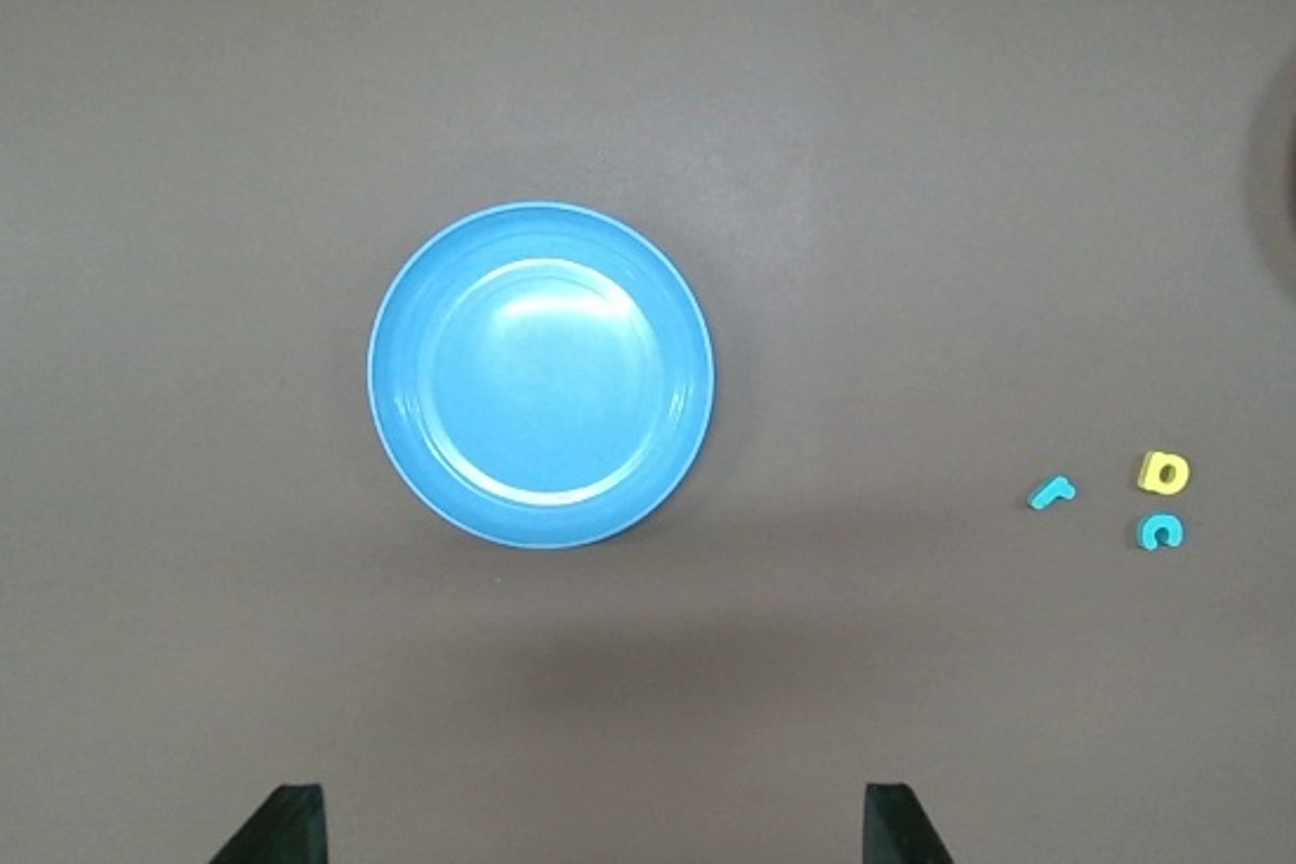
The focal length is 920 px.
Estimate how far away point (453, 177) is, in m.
0.53
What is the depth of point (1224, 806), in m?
0.58
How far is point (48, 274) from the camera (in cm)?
53.9
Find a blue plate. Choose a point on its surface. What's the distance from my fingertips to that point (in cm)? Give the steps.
Where the fingertips would meet: pixel (598, 804), depth ~ 16.4 cm
Blue plate: pixel (543, 377), depth ~ 54.1 cm
Forward = object depth - fingertip depth = 54.1 - 16.4 = 37.7 cm
Right of the fingertips ~ -5.6 cm
Down from the fingertips ~ -11.1 cm
Straight-line distance = sqrt(forward**2 + right**2 + down**2) = sqrt(37.7**2 + (-5.6)**2 + (-11.1)**2) = 39.7 cm
